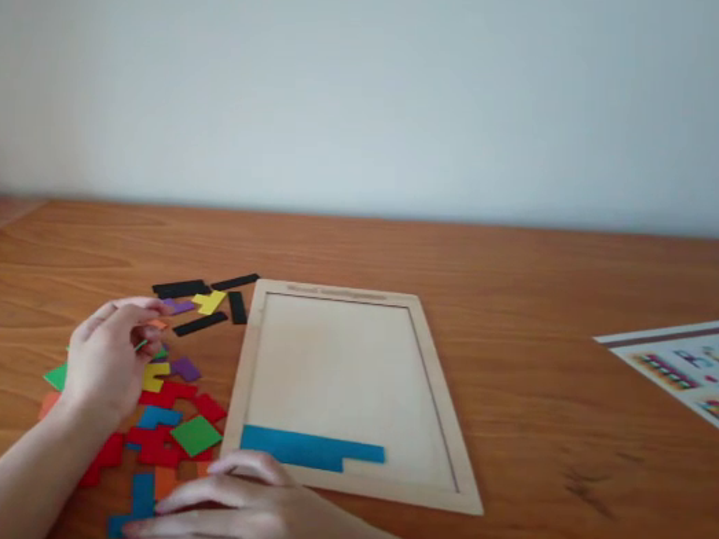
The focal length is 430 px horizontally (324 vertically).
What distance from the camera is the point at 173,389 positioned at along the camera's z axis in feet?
1.120

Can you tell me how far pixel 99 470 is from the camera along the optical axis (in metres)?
0.266

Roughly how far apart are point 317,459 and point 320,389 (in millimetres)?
73

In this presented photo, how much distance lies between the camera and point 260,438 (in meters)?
0.324

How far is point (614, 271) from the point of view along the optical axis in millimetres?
662

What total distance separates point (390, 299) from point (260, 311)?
0.470 ft

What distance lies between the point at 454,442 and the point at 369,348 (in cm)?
11.7

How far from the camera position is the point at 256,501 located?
24.7 centimetres

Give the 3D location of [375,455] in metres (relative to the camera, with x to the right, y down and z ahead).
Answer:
(0.008, 0.183, 0.345)

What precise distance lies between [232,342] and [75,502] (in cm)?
20.8

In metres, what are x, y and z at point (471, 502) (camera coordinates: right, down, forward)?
(0.067, 0.208, 0.335)

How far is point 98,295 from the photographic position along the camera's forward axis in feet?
1.358

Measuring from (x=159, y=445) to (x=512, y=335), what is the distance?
14.72 inches

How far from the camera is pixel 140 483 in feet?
0.880

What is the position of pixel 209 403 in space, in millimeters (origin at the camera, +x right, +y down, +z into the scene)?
(-121, 149, 338)

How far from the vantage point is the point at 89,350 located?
10.22 inches

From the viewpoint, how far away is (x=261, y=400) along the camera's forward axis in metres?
0.353
